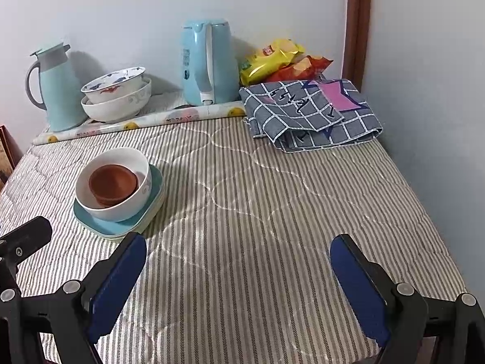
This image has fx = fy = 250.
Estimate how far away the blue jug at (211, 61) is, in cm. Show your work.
Actual size ≈ 12.3 cm
Edge pixels: (182, 64), (235, 59)
Apparent size = √((235 − 182)² + (64 − 59)²) = 53 px
Distance = focal length × actual size ÷ apparent size = 250 × 12.3 ÷ 53 = 58.0 cm
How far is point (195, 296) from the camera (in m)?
0.27
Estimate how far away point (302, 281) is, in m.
0.28
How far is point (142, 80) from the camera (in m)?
0.62
